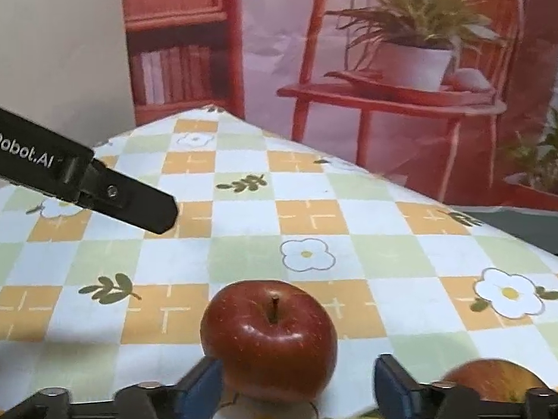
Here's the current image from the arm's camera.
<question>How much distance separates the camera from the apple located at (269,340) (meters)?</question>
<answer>It's about 0.195 m away.</answer>
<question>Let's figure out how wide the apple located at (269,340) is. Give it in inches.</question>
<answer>roughly 2.5 in</answer>
